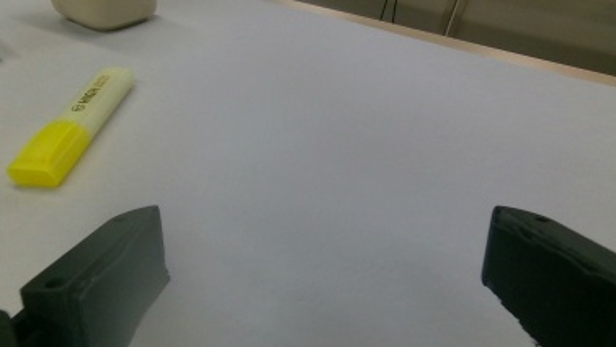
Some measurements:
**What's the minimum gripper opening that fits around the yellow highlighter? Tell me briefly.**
roughly 21 mm

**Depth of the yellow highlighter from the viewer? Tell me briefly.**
Its depth is about 175 mm.

